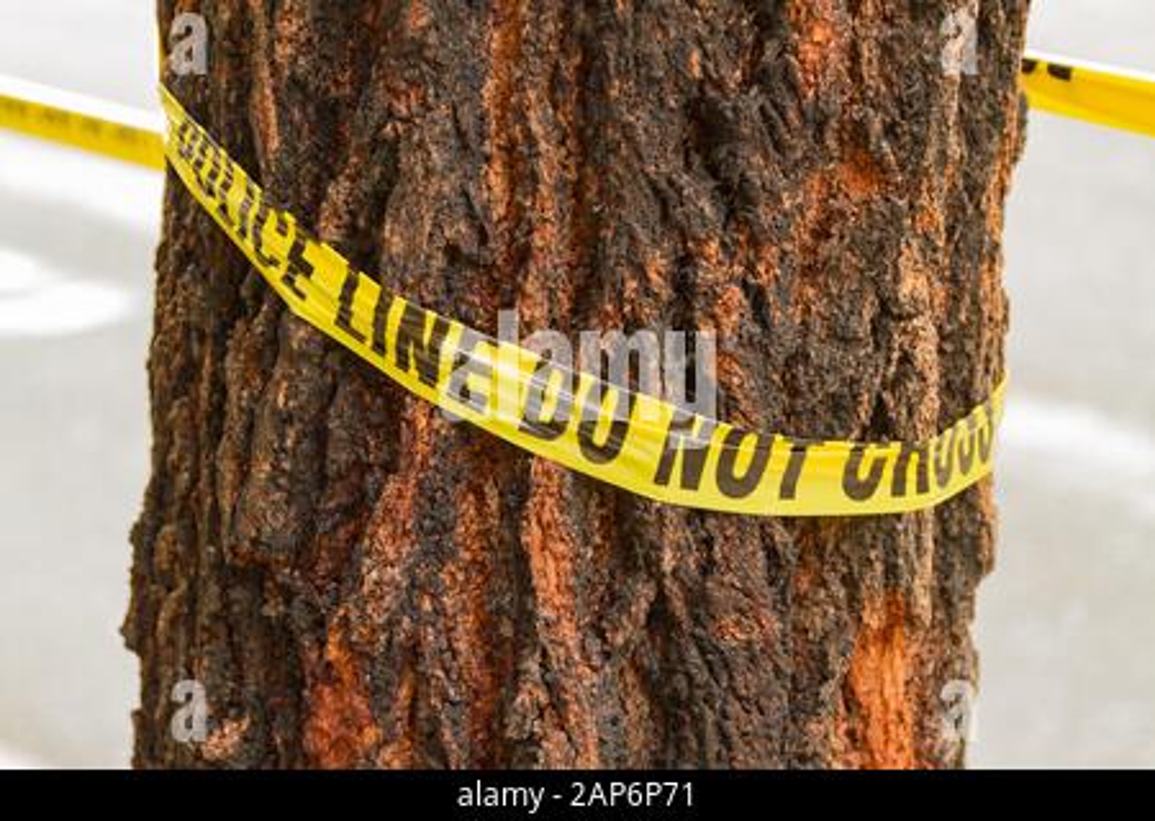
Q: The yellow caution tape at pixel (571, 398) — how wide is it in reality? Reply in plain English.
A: Best guess: 0.07 metres.
